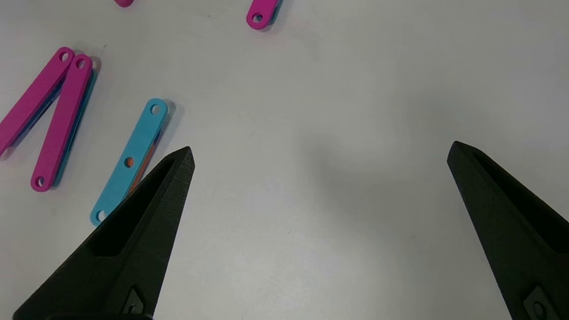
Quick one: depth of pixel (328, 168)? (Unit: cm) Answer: Somewhere near 26.3 centimeters.
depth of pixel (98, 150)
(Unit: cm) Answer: 30.5 centimeters or so.
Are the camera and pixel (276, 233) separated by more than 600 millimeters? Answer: nope
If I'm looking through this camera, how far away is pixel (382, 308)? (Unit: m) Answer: Looks like 0.238 meters.
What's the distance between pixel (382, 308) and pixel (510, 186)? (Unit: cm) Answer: Straight line: 17.8 centimeters.
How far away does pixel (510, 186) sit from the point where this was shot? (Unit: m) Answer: Estimated at 0.092 meters.
